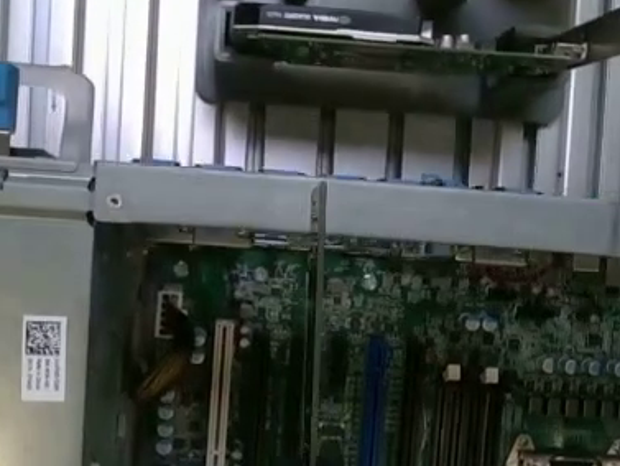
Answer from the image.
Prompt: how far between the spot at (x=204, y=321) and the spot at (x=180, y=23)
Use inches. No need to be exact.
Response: 6 inches

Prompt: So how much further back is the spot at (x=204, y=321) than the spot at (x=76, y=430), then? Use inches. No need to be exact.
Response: 6 inches

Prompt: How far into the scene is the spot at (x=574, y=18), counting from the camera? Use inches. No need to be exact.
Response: 15 inches

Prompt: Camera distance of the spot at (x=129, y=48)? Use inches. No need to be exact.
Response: 14 inches

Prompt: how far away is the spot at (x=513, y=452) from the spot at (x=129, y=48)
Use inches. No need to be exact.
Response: 12 inches

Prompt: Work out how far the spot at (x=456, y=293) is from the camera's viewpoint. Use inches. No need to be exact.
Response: 14 inches

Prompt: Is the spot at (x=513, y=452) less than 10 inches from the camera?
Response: no

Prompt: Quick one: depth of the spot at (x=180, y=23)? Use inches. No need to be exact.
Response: 14 inches

